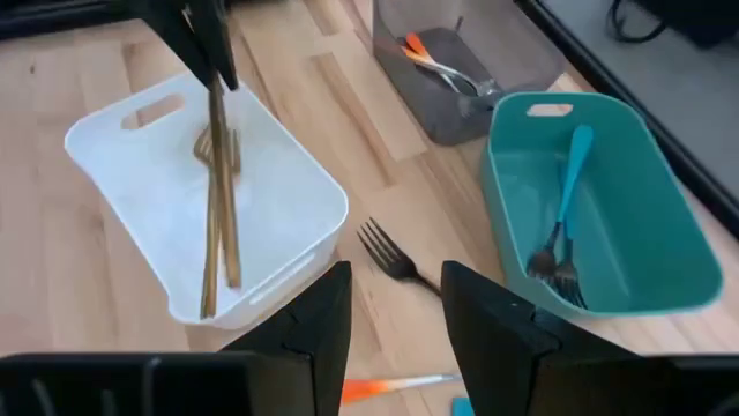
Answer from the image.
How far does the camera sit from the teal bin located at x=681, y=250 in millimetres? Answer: The depth of the teal bin located at x=681, y=250 is 317 millimeters.
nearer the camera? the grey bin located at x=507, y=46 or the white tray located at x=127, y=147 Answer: Looking at the grey bin located at x=507, y=46 and the white tray located at x=127, y=147, what sits nearer the lens is the white tray.
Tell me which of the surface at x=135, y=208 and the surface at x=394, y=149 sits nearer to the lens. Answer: From the camera's viewpoint, the closer of the surface at x=135, y=208 and the surface at x=394, y=149 is the surface at x=135, y=208.
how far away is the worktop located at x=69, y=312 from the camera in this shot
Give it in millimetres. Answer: From where the picture was taken, the worktop located at x=69, y=312 is about 293 millimeters away.
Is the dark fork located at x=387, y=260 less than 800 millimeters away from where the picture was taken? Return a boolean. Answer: true
